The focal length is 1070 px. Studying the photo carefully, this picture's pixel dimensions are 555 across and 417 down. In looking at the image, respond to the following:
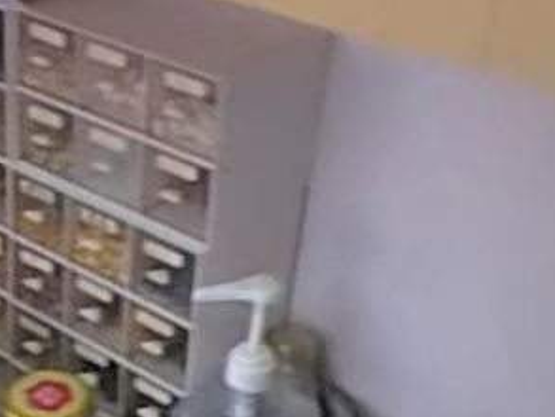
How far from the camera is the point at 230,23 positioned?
93.2 centimetres

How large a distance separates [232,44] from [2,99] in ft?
0.752

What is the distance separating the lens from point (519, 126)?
819mm

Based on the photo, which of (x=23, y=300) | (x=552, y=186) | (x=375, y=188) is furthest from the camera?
(x=23, y=300)

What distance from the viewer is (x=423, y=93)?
2.767ft

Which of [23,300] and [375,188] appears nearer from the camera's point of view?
[375,188]

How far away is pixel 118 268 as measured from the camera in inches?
38.94

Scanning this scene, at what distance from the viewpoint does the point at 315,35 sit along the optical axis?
924 millimetres

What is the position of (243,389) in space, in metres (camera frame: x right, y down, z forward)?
(-0.030, 0.158, 0.941)

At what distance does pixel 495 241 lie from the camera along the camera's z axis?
0.905 meters

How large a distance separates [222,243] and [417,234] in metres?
0.223

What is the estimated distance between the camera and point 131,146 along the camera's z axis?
940 mm

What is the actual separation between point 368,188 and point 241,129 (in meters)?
0.136

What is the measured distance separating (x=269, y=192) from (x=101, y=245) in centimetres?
17.3

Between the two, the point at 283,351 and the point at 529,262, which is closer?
the point at 529,262

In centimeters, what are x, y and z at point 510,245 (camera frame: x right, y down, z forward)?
(19.0, 3.0, 90.2)

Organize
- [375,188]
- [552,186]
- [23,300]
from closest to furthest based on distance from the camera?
[552,186] → [375,188] → [23,300]

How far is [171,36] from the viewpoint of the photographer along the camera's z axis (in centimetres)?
95.4

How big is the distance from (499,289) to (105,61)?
388 millimetres

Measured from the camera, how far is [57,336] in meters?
1.072

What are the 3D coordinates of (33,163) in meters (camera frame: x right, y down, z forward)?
(-0.235, -0.043, 1.012)

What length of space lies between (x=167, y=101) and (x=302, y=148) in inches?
6.44

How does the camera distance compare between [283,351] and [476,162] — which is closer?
[476,162]
